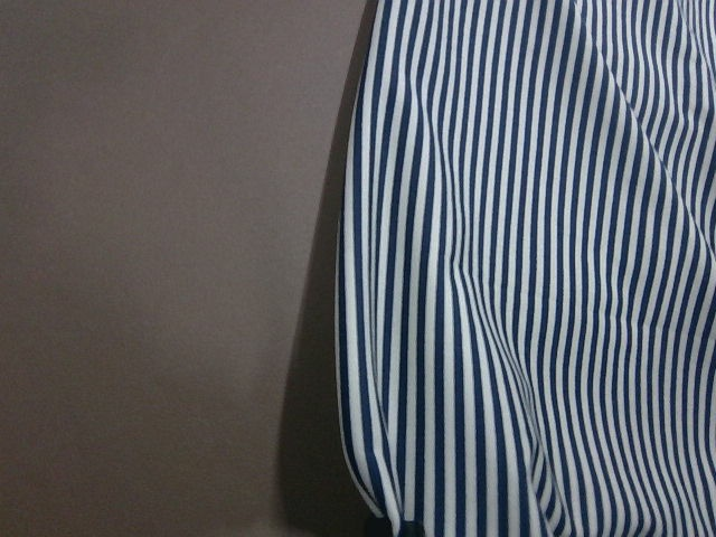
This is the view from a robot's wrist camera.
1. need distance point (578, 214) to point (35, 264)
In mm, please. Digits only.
210
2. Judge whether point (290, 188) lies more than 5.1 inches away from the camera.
yes
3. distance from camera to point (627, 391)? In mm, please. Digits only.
222
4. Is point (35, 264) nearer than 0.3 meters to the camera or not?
yes
